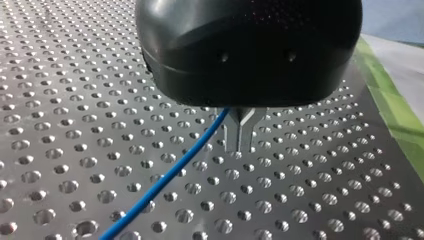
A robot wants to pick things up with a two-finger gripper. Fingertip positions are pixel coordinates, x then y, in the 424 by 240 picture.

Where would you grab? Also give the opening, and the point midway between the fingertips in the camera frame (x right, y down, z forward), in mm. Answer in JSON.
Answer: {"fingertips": [[177, 150], [209, 173]], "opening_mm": 25, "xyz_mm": [-13, 18, 173]}

